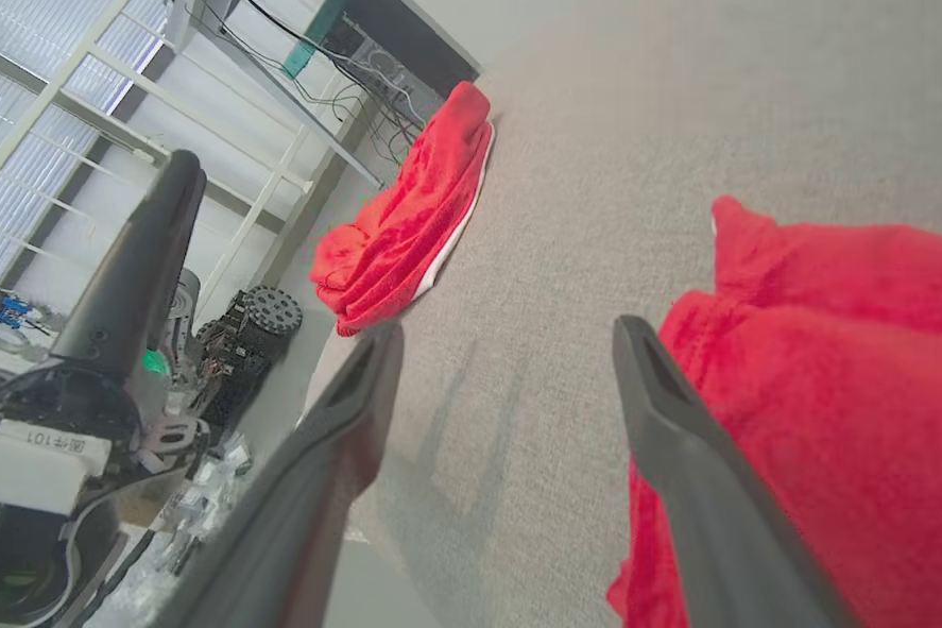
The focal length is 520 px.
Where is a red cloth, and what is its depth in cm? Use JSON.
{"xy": [373, 254], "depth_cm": 40.7}
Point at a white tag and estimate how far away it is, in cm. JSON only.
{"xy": [71, 443], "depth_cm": 15.3}
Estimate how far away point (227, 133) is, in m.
2.490
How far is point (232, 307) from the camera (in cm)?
185.4
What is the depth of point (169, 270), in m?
0.179
